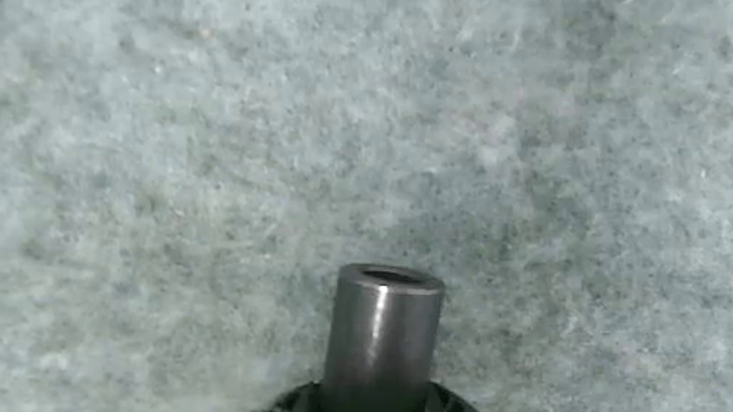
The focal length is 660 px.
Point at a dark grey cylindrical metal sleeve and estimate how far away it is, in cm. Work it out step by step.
Location: (387, 305)
Edges: (325, 364), (428, 381)
Apparent size = sqrt((428 - 325)**2 + (381 - 364)**2) = 104 px
Real size ~ 1.9 cm
Depth = focal length * real size / apparent size = 660 * 1.9 / 104 = 12.1 cm
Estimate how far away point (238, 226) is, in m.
0.135
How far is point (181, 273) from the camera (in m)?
0.133
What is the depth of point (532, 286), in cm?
14.4
